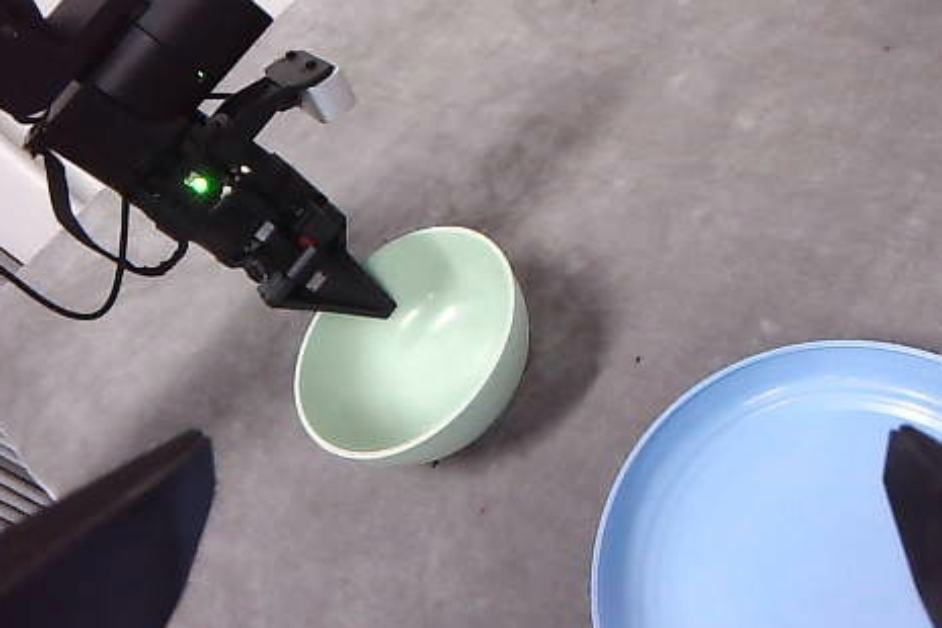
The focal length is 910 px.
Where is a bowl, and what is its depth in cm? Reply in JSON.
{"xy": [430, 363], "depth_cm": 52.2}
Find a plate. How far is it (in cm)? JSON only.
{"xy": [797, 566], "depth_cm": 38.1}
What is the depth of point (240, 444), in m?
0.56
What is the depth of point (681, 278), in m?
0.50
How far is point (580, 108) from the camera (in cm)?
62.5
